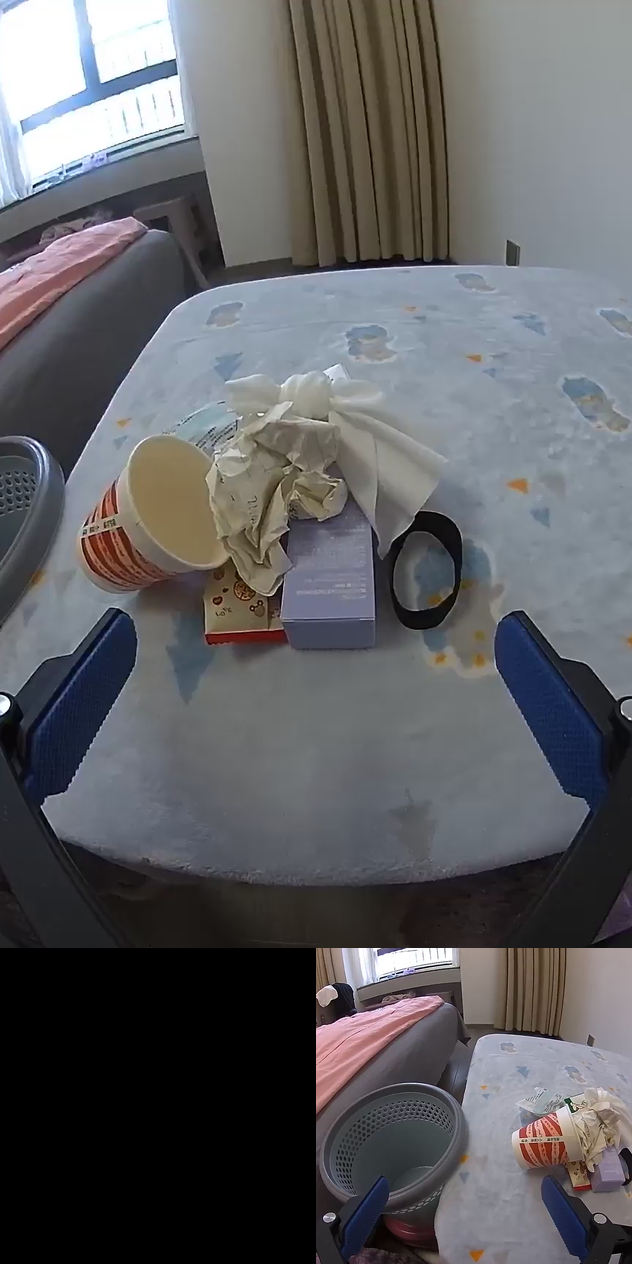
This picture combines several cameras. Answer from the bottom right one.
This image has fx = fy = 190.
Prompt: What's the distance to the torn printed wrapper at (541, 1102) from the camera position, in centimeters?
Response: ~28.9 centimeters

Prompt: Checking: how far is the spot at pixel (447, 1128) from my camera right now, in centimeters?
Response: ~37.5 centimeters

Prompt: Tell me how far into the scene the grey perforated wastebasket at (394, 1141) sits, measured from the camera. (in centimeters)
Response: ~42.8 centimeters

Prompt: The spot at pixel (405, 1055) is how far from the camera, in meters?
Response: ~0.569 meters

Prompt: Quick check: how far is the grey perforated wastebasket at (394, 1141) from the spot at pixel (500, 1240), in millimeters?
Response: ~351 millimeters

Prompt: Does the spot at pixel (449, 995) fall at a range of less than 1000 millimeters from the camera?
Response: no

